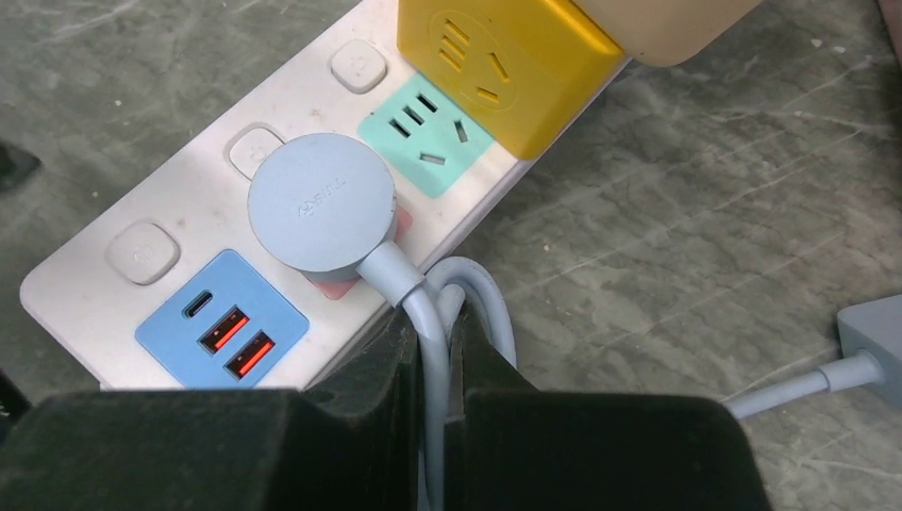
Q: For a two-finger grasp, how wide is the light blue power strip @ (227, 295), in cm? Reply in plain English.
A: The span of the light blue power strip @ (227, 295) from edge to edge is 3.4 cm.
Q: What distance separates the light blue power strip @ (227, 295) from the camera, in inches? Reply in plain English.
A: The light blue power strip @ (227, 295) appears at a camera distance of 5.0 in.
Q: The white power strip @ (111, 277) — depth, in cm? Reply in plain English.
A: The estimated depth of the white power strip @ (111, 277) from the camera is 12.5 cm.
